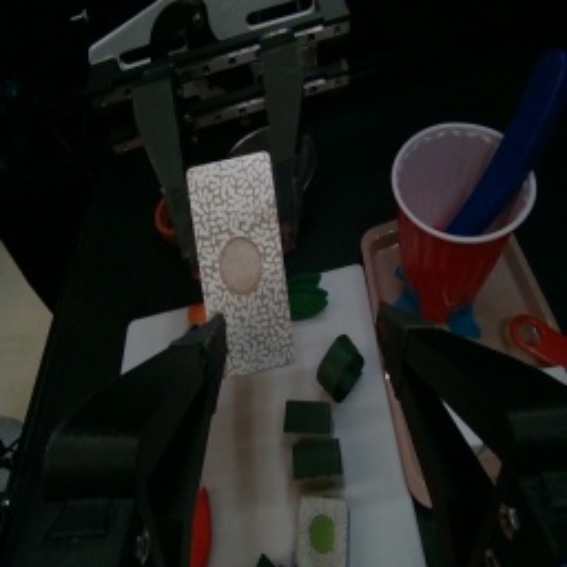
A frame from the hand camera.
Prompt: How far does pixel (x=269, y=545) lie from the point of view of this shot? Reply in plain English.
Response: Depth: 26.6 centimeters.

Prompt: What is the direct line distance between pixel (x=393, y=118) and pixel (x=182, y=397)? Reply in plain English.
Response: Around 47.4 centimeters.

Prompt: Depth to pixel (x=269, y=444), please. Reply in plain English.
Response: Maybe 30.4 centimeters.

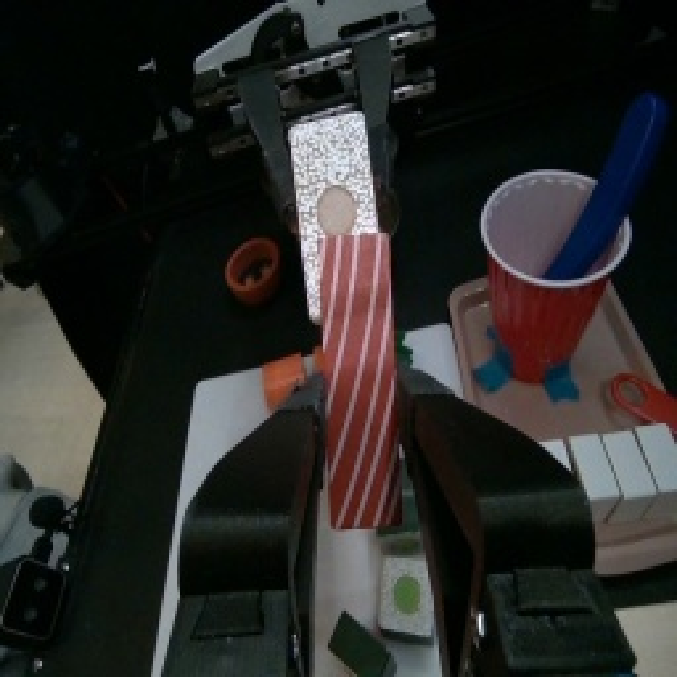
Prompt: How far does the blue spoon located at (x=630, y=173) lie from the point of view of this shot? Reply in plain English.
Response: Depth: 26.5 centimeters.

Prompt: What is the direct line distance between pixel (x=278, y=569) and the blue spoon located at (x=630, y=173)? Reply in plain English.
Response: Around 29.8 centimeters.

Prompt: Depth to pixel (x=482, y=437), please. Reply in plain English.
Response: Maybe 9.2 centimeters.

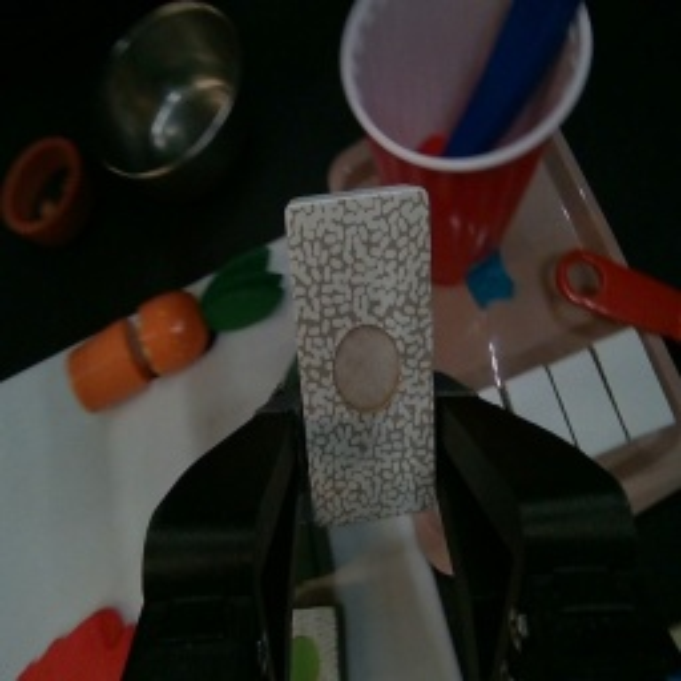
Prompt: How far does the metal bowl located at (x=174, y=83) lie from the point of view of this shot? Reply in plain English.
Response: Depth: 33.1 centimeters.

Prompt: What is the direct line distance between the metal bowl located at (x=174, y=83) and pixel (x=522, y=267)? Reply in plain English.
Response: Around 28.2 centimeters.

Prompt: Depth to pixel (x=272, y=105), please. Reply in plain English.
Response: Maybe 33.3 centimeters.

